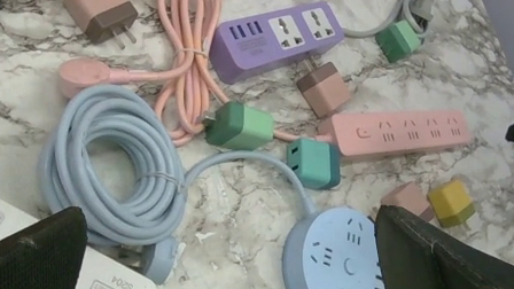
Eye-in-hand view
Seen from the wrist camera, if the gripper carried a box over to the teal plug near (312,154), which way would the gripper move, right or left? right
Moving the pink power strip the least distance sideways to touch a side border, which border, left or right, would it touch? right
